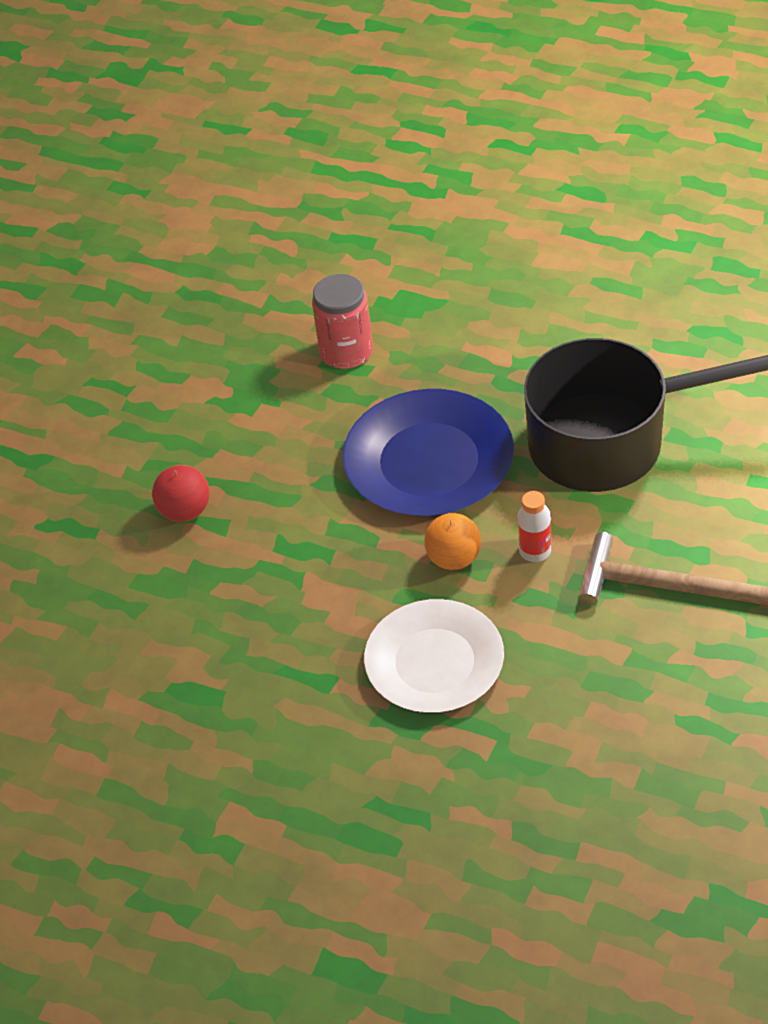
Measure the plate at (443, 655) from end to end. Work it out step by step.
True size ≈ 18.5 cm
Endpoints: (365, 655), (503, 655)
Size in pixels = 503 - 365 = 138 px
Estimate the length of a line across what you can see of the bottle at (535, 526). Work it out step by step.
True size ≈ 4.4 cm
Endpoints: (518, 526), (550, 526)
Size in pixels = 550 - 518 = 32 px
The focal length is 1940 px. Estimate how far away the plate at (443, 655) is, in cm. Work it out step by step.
Distance = focal length × true size / size in pixels = 1940 × 18.5 / 138 = 260.1 cm
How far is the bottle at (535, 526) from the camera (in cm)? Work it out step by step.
Distance = focal length × true size / size in pixels = 1940 × 4.4 / 32 = 266.8 cm
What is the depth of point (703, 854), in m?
2.375
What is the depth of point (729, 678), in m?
2.542
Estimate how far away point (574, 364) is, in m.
2.843
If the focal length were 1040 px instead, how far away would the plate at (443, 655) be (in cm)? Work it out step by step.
Distance = focal length × true size / size in pixels = 1040 × 18.5 / 138 = 139.4 cm
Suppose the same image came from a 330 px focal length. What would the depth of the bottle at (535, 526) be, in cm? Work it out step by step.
Distance = focal length × true size / size in pixels = 330 × 4.4 / 32 = 45.4 cm
